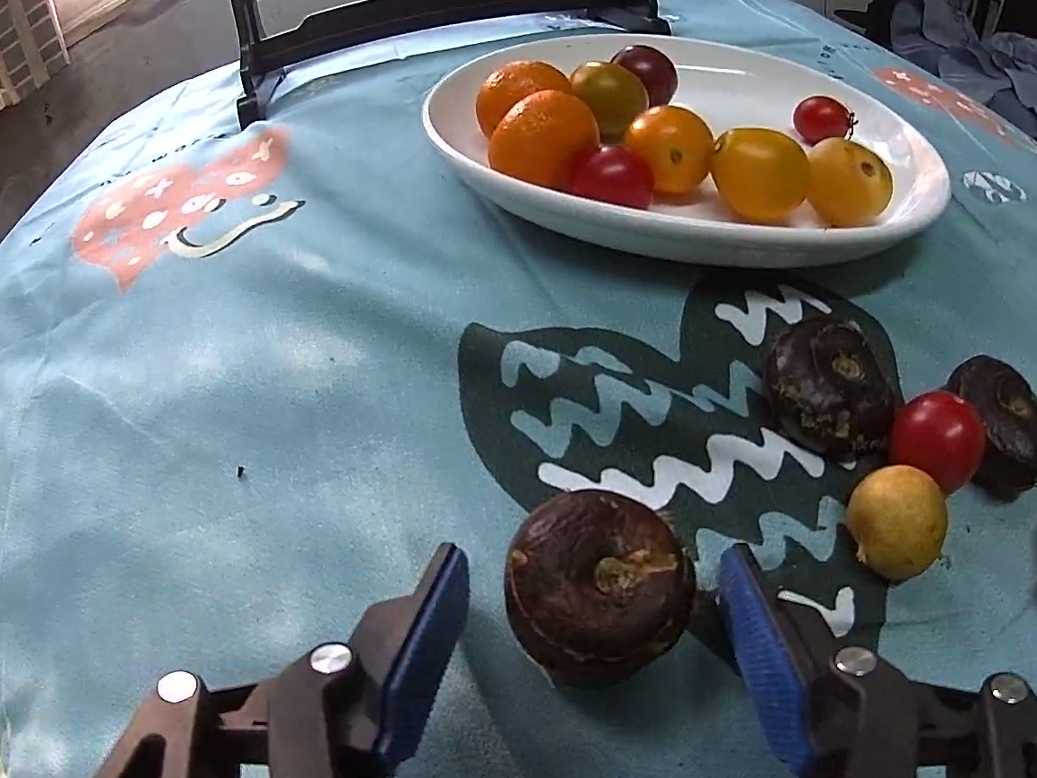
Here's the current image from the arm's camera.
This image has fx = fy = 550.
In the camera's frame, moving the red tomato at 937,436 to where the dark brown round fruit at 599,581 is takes 9.0 centimeters to the left, 2.8 centimeters down and 1.7 centimeters back.
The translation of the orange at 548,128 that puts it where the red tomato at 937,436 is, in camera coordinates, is 10.7 centimeters to the right, 10.9 centimeters down and 5.6 centimeters back.
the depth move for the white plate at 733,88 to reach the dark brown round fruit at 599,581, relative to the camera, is closer
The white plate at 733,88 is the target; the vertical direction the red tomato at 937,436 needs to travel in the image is up.
